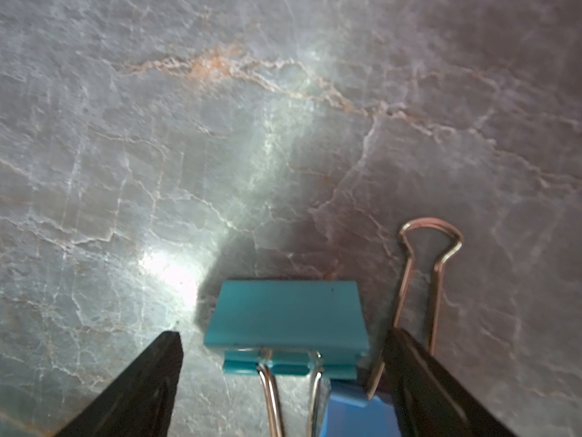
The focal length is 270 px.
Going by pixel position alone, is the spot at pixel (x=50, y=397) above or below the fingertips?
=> Below
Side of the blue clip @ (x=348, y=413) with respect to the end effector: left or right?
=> Right
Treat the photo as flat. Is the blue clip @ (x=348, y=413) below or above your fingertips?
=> Below
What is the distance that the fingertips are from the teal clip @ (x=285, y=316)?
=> 14 mm
